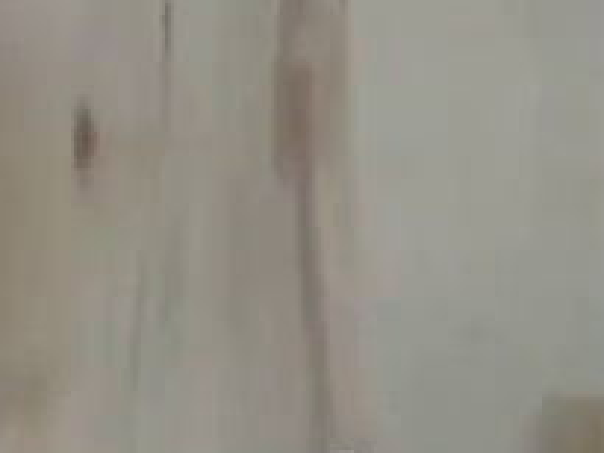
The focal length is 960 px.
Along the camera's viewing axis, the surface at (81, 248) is 29 cm out.
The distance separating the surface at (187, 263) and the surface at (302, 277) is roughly 4 cm.
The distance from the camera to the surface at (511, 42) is 25 cm.
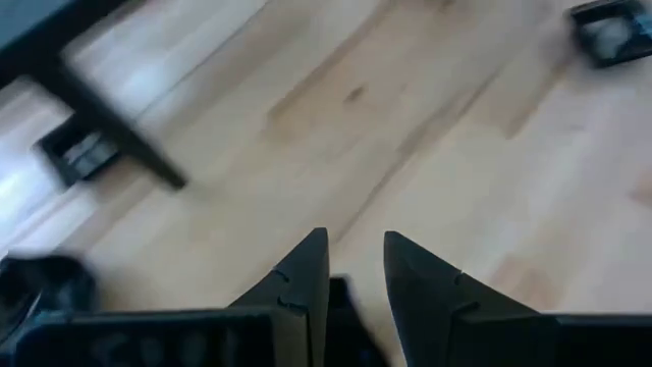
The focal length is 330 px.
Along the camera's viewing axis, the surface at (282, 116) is 29 cm out.
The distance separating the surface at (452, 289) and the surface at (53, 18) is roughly 18 cm.
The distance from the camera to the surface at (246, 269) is 24 cm.
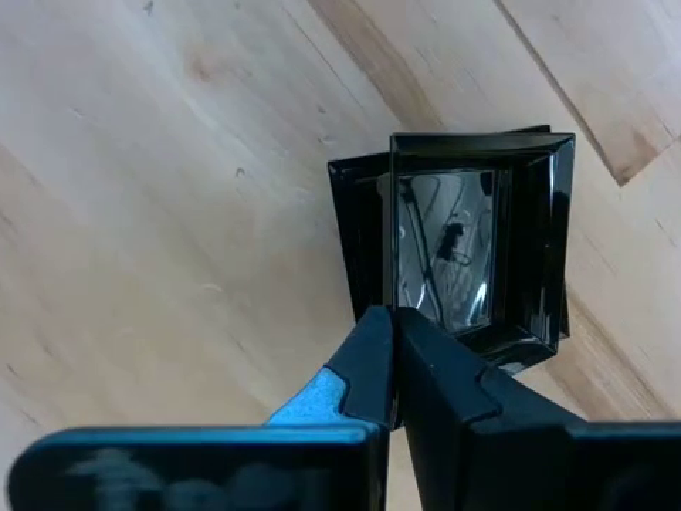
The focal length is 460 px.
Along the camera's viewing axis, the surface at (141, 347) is 14 cm out.
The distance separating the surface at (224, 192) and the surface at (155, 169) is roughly 2 cm.
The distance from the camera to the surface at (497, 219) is 13 cm.
